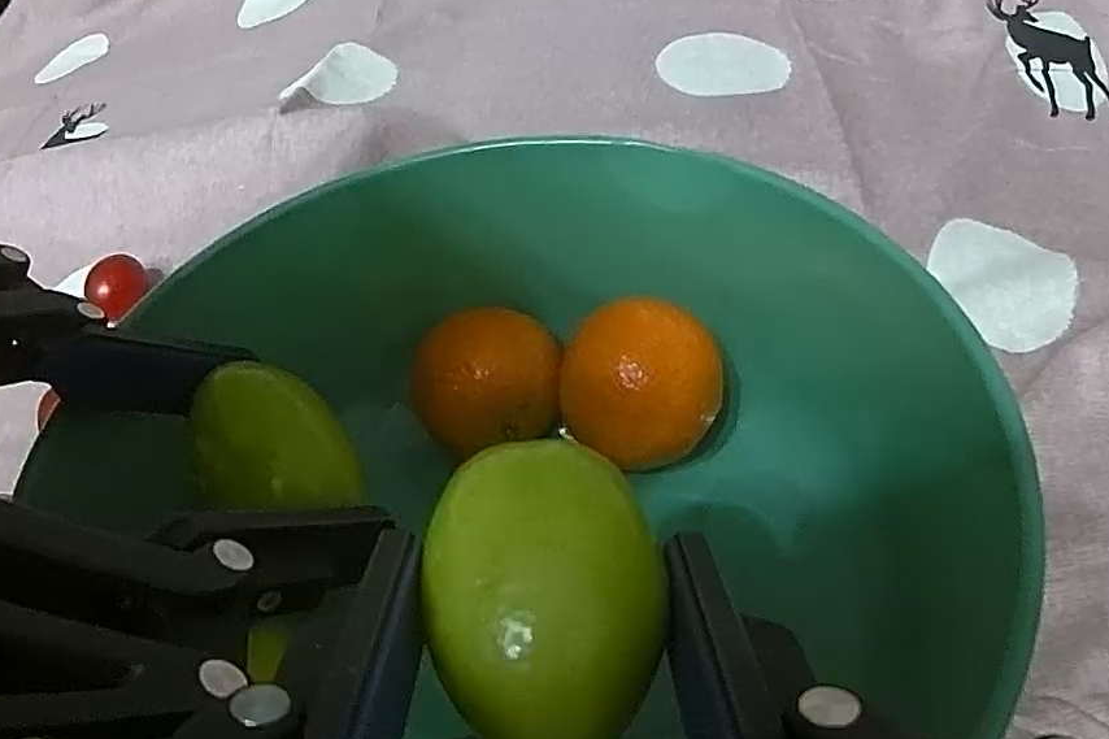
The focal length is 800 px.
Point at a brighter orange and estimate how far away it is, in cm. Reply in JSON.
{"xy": [644, 382], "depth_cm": 20.0}
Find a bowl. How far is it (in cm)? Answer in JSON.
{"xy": [860, 488], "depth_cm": 18.4}
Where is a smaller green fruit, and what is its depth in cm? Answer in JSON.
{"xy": [269, 440], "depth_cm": 15.3}
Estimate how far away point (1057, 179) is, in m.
0.307
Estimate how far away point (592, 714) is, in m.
0.094
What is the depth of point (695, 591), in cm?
10.0
